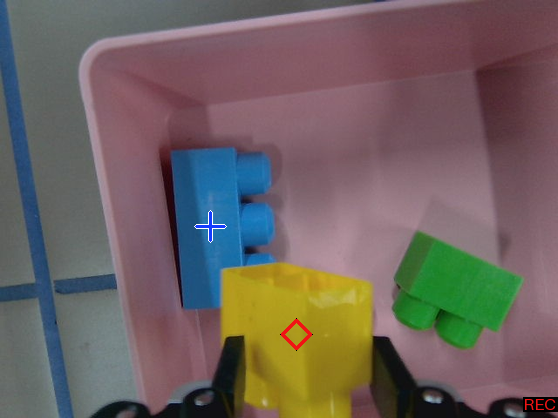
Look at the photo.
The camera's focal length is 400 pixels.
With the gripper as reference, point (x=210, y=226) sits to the left.
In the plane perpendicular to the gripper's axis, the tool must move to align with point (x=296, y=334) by 0.7 cm left and 2.0 cm up.
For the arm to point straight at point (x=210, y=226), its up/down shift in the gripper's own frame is 3.9 cm up.
